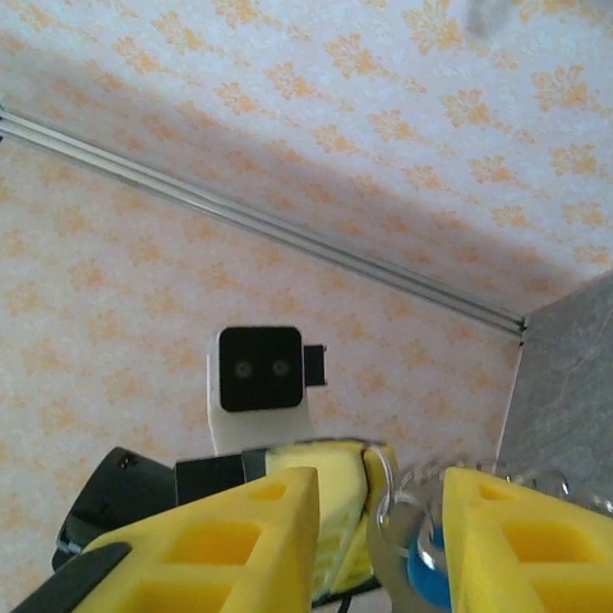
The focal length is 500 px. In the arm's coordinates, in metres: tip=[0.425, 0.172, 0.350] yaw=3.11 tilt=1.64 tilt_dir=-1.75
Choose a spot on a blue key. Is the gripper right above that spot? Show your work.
Blue key: at (424, 566)
Where the gripper would land: right of the picture
Offset right in the picture ≈ -0.043 m
Offset up in the picture ≈ 0.035 m
Picture right, in the arm's axes = (cos(yaw), sin(yaw)) = (cos(3.11), sin(3.11)) = (-1.000, 0.032)
Picture up, in the arm's axes = (-sin(yaw), cos(yaw)) = (-0.032, -1.000)
Move = offset right · picture right + offset up · picture up = -0.043 · (-1.000, 0.032) + 0.035 · (-0.032, -1.000) = (0.042, -0.036) m
Target = tip + move = (0.425, 0.172) + (0.042, -0.036) = (0.467, 0.136) m
Distance to move = √(0.042² + (-0.036)²) = 0.055 m
Lined up (within 0.02 m)? 0.055 ≥ 0.02, so no
